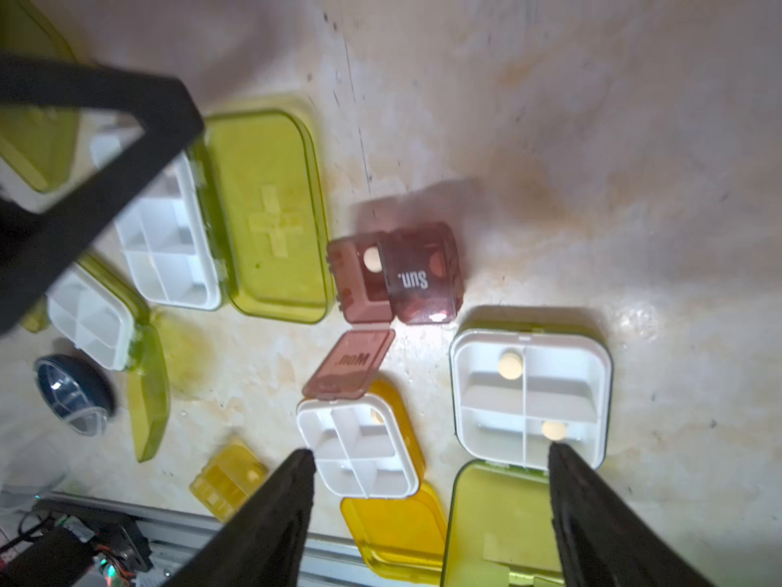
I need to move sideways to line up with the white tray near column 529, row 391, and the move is 4.6 centimetres right.
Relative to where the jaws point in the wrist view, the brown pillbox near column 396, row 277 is 2.9 centimetres up.
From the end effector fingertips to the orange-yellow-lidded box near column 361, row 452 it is 11.0 centimetres.
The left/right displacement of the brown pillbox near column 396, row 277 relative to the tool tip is 1.4 centimetres left.
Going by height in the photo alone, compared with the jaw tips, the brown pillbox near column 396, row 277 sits higher.
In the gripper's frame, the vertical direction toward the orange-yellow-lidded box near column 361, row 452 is down.
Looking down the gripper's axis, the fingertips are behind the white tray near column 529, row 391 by 5.2 centimetres.
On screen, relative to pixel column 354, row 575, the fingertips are higher.
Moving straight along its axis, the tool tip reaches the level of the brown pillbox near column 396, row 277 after 6.6 centimetres.
